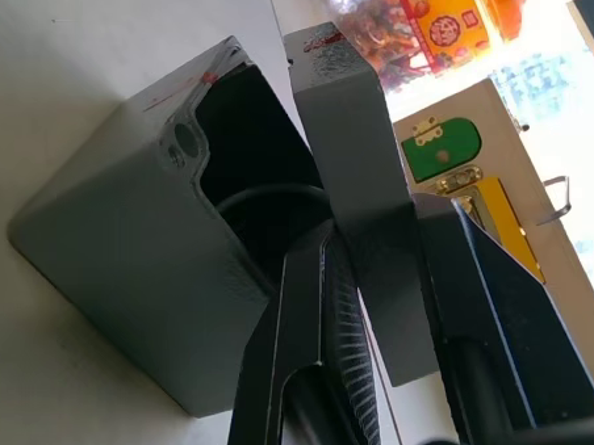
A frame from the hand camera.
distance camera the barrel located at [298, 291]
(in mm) not visible
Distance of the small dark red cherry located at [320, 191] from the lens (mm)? not in this picture
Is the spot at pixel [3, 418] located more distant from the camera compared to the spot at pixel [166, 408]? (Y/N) N
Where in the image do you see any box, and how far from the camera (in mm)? [139, 265], 103 millimeters
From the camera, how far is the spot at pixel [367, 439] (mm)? 69
